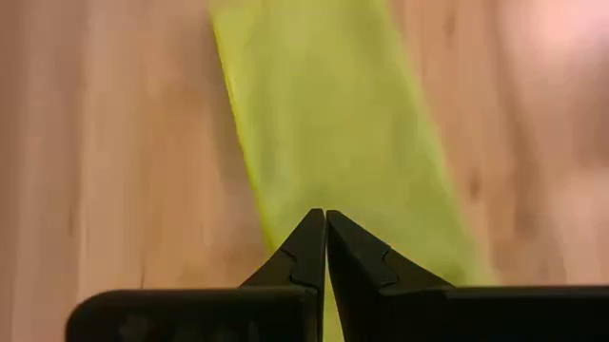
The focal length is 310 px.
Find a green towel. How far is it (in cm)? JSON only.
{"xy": [341, 146], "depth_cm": 24.7}
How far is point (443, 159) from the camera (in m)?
0.250
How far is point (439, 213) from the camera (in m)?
0.243
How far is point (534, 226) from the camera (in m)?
0.246
